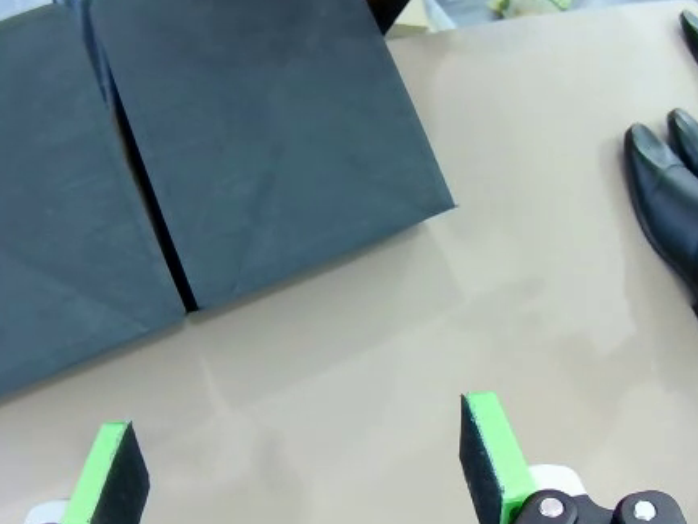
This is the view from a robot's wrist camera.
The camera is separated from the surface at (66, 450) by 37.5 centimeters.
The surface at (8, 228) is at a depth of 34.1 centimeters.
The z-distance from the camera to the surface at (589, 379) is 50.2 centimeters.
